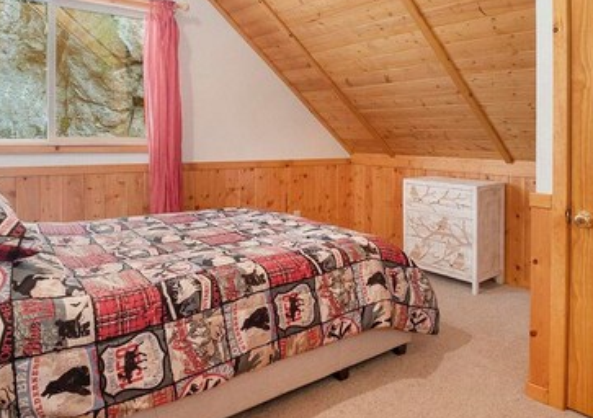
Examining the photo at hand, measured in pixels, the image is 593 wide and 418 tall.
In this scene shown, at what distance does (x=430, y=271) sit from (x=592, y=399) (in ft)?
7.09

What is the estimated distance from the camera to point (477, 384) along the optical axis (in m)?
2.28

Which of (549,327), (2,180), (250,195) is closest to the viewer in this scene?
(549,327)

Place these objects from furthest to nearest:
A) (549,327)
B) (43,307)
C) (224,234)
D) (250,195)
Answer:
1. (250,195)
2. (224,234)
3. (549,327)
4. (43,307)

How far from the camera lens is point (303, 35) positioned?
3.90m

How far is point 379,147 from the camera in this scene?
4.86 meters

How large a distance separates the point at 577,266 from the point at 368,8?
2.21 metres

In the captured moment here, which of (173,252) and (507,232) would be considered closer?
(173,252)

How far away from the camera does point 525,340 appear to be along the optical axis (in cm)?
272

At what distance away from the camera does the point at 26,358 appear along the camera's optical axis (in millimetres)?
1575

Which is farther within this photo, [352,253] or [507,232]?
[507,232]

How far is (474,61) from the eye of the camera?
2991mm

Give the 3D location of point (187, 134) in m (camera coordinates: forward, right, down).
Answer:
(4.28, -0.93, -0.67)

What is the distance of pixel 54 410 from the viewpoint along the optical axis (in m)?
1.60

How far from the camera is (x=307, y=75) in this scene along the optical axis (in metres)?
4.43

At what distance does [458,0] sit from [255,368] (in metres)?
2.29

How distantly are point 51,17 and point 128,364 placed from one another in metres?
3.08

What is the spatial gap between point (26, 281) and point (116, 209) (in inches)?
92.7

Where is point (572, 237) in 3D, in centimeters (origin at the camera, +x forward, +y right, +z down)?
(190, 118, 12)

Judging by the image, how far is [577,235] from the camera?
6.17ft

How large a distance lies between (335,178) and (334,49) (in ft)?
5.70

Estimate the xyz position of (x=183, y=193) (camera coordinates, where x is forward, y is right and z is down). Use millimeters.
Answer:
(4248, -942, -154)

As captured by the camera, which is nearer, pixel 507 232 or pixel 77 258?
pixel 77 258
